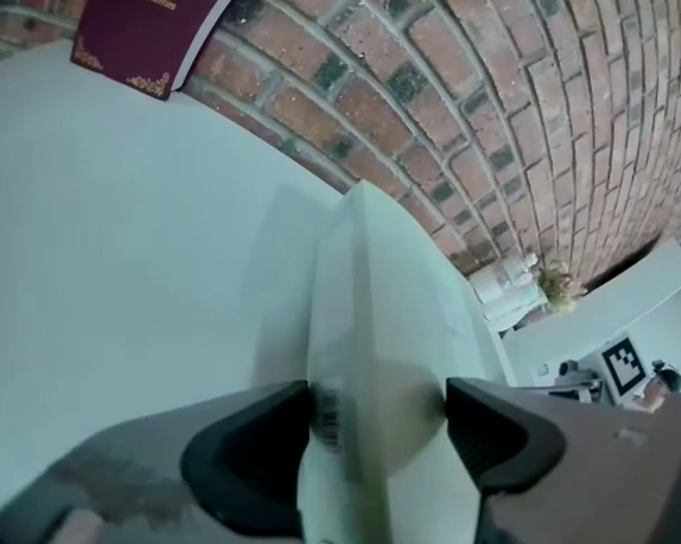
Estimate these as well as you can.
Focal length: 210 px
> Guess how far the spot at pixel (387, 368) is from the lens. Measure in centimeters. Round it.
7 centimetres
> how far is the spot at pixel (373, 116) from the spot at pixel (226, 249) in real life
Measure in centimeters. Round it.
23 centimetres
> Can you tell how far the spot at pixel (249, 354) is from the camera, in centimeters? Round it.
13 centimetres
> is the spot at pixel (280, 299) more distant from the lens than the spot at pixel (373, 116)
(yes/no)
no
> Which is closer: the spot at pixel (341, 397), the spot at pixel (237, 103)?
the spot at pixel (341, 397)
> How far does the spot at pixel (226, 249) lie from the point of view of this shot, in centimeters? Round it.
15 centimetres
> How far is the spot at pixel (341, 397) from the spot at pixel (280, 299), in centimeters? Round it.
11 centimetres
